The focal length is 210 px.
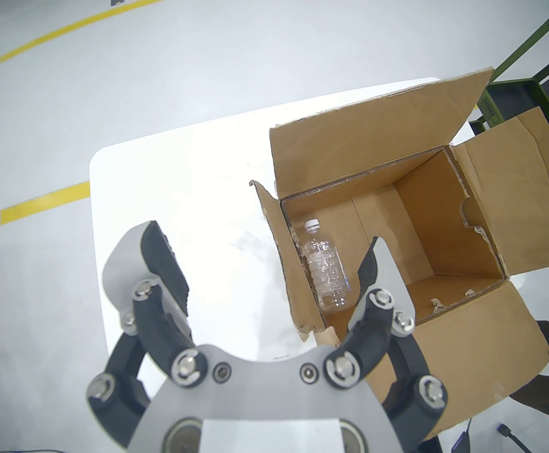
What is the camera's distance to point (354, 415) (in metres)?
0.051

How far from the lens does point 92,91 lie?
4.081ft

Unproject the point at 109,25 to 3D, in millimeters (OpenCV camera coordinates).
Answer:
(-1176, -1522, 1362)

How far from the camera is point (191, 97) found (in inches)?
48.48

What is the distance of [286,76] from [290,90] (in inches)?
4.45

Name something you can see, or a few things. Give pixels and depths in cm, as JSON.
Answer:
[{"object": "bottle", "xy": [323, 275], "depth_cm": 43.6}]

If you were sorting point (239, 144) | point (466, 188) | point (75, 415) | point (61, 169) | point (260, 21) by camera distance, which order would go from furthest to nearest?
point (260, 21)
point (61, 169)
point (75, 415)
point (239, 144)
point (466, 188)

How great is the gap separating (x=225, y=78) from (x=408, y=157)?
4.417 feet

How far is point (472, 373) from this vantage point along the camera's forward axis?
0.238 meters

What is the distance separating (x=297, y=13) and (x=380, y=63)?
704 millimetres

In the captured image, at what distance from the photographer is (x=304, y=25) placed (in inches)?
53.55

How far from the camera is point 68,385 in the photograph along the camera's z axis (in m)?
0.897

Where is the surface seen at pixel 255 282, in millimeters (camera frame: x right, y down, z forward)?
(-23, 116, 446)

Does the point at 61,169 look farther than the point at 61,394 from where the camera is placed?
Yes

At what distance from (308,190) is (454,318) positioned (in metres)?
0.278

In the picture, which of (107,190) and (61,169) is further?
(61,169)

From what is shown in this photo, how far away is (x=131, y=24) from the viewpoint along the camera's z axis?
1357 millimetres

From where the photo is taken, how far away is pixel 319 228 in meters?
0.460
